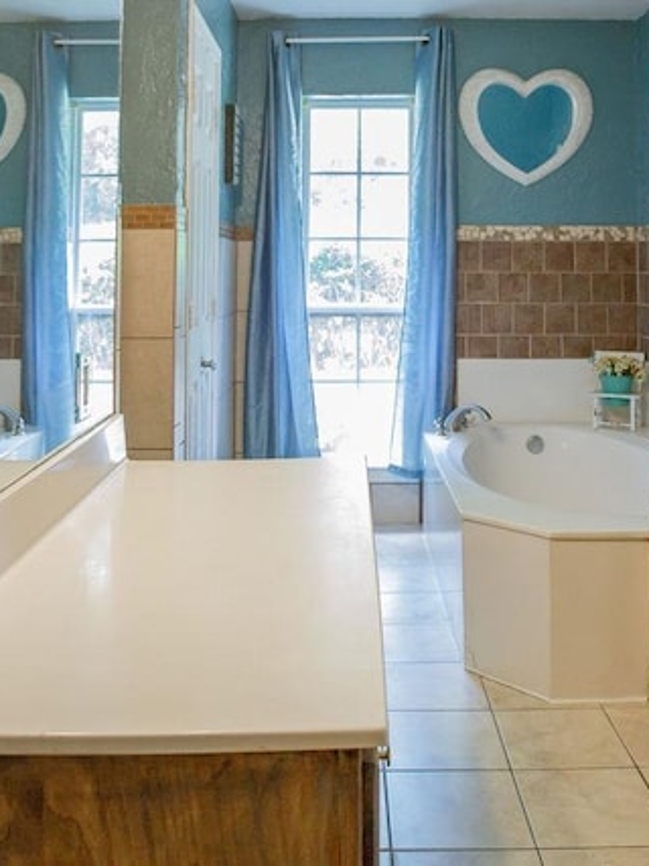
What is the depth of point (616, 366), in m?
4.77
